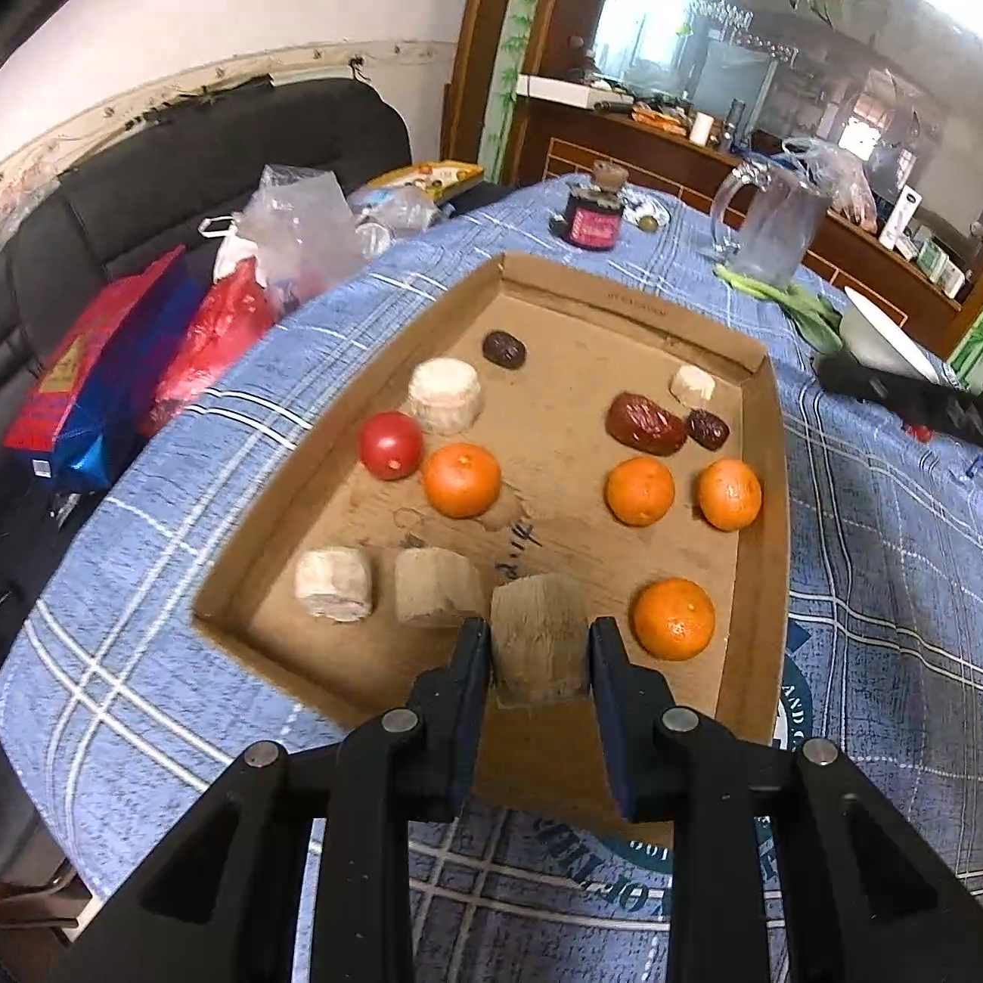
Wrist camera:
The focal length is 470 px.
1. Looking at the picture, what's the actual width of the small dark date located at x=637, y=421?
2.7 centimeters
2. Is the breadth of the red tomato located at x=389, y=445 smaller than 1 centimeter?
No
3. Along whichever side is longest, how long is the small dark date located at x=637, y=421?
4.4 centimeters
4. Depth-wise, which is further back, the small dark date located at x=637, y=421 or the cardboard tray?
The cardboard tray
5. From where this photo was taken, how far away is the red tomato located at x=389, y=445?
19.3 centimeters
